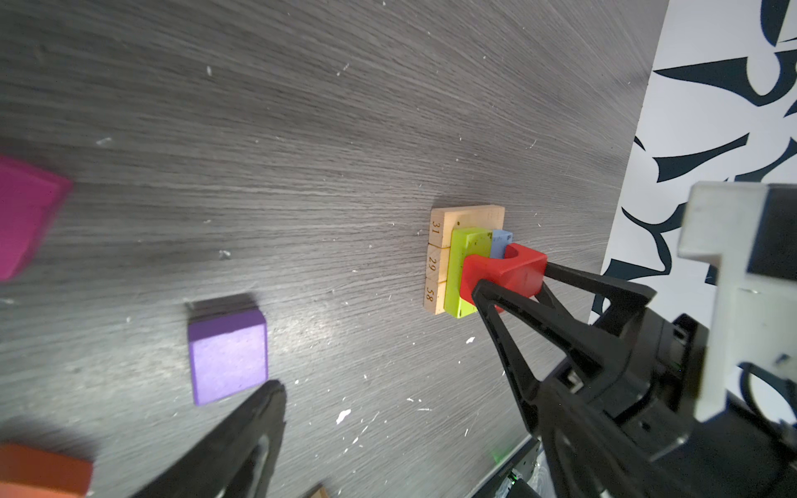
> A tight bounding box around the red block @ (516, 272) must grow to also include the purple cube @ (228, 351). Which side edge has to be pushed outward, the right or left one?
left
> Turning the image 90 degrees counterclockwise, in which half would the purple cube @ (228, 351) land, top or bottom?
bottom
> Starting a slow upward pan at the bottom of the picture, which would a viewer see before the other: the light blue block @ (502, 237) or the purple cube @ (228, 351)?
the purple cube
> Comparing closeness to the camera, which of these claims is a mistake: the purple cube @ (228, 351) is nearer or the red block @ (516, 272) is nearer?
the red block is nearer
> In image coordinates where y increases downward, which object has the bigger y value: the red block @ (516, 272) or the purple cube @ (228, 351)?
the purple cube
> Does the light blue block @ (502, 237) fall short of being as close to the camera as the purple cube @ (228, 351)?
yes
